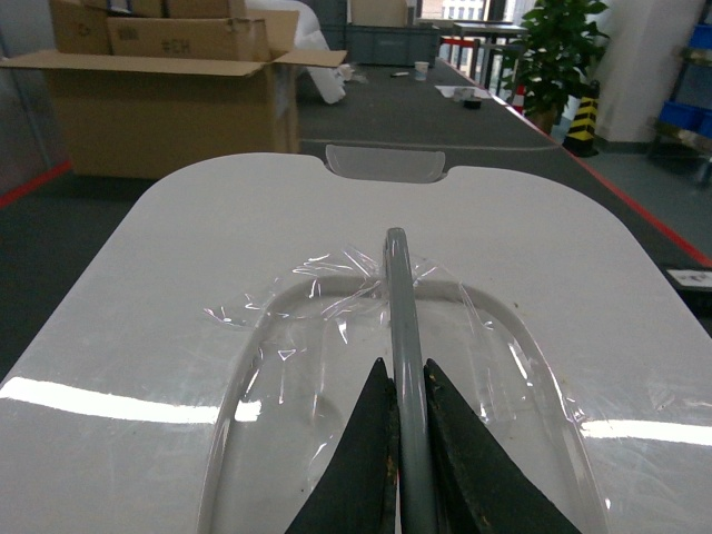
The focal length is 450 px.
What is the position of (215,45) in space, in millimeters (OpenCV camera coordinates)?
(-284, -447, 855)

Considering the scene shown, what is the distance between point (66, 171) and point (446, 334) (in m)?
1.156

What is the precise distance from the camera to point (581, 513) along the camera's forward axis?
0.358 feet

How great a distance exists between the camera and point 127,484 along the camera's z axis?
0.360ft

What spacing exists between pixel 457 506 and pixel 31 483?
0.106 m

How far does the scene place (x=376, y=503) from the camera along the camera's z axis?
2.46 inches

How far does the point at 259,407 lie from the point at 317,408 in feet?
0.055

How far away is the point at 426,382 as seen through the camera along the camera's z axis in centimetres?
8.9

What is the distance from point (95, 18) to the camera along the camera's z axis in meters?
0.863

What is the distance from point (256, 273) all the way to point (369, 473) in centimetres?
11.7

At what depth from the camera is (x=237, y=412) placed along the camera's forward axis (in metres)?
0.128

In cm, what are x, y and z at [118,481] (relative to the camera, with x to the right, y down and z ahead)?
(-6.1, 5.1, 11.0)

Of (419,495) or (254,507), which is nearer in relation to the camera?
(419,495)

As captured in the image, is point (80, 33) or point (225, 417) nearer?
point (225, 417)

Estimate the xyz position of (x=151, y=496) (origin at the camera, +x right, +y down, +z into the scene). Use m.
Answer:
(-0.051, 0.053, 0.107)

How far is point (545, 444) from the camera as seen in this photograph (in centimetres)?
12.3

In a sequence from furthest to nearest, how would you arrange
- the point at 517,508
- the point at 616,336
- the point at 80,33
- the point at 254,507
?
1. the point at 80,33
2. the point at 616,336
3. the point at 254,507
4. the point at 517,508

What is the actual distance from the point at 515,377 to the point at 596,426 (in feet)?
0.085

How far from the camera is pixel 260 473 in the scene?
0.115 m

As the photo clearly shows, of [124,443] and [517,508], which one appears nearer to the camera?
[517,508]

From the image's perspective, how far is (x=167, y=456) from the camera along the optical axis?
115mm

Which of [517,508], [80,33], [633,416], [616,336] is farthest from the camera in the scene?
[80,33]

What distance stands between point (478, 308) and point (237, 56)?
2.857 ft
